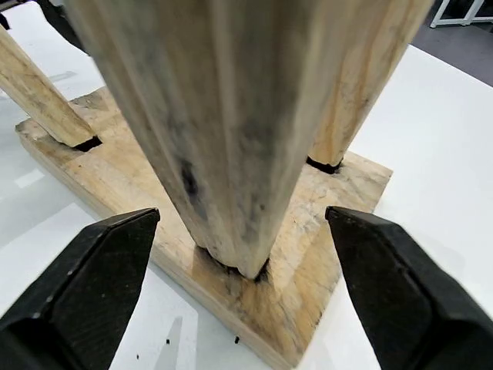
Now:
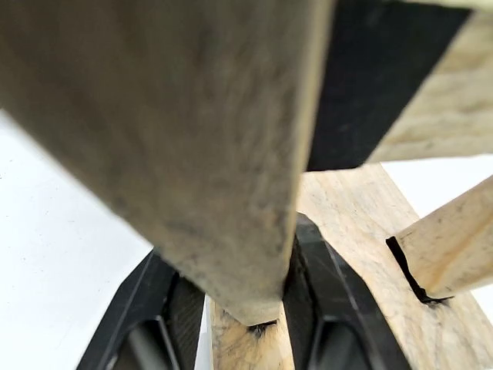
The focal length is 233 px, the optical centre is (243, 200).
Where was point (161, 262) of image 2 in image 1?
on the gripper
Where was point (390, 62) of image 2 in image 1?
out of view
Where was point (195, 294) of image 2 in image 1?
on the gripper
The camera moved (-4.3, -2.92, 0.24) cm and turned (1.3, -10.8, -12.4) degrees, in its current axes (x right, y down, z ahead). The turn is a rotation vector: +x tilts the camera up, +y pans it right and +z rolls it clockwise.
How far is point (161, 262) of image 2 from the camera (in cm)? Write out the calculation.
Same point in image 1: it moves with the camera, so can't triangulate
Depth by eye ≈ 6.5 cm
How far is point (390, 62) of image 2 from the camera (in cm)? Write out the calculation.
Same point in image 1: out of view, so can't triangulate
Depth by eye ≈ 3.3 cm
